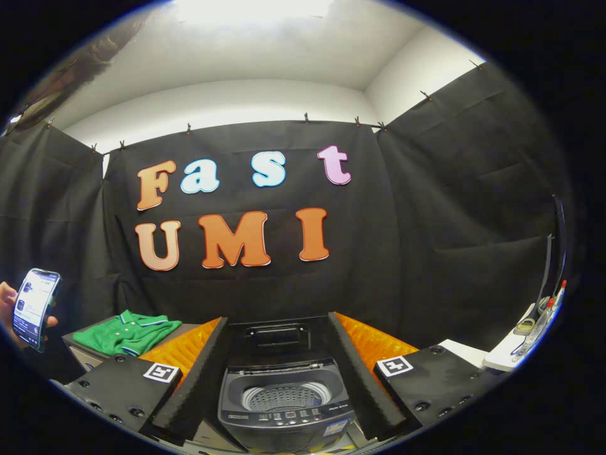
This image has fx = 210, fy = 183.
> Estimate depth: the black cloth wall located at [434, 208]. Reply in plain English.
Estimated at 1.04 m.
> What's the camera's distance to pixel [149, 203]? Reply in plain English.
The camera is 1.02 m from pixel [149, 203].
> Estimate the camera's range to pixel [310, 143]. Reply in plain English.
It's roughly 1.25 m from the lens.
> the depth at pixel [130, 268]? Reply in plain English.
The camera is 0.97 m from pixel [130, 268].
> i need the depth for pixel [394, 228]
Reply in plain English.
Its depth is about 1.20 m.
